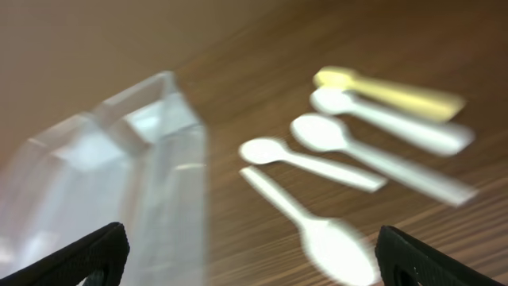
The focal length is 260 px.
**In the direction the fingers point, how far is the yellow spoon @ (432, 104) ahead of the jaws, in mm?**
173 mm more.

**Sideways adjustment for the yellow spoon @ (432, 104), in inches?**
7.0 in right or so.

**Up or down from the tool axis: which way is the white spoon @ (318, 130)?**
You'd move down.

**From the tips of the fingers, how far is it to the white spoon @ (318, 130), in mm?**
Something like 218 mm.

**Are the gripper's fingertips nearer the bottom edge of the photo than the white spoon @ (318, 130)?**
Yes.

